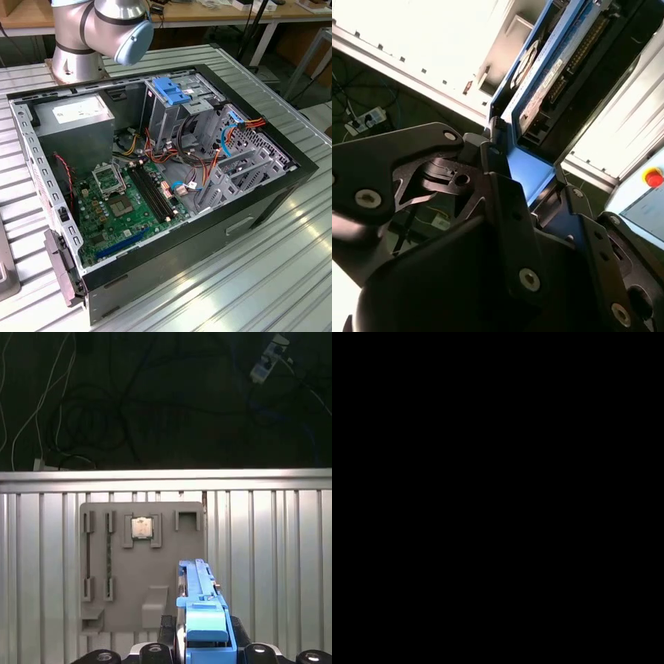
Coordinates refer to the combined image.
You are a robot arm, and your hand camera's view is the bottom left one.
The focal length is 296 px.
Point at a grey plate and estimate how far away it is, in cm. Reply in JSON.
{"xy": [139, 563], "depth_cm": 49.4}
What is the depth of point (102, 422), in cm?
134.9
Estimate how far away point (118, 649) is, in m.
0.499
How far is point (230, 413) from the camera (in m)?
1.355
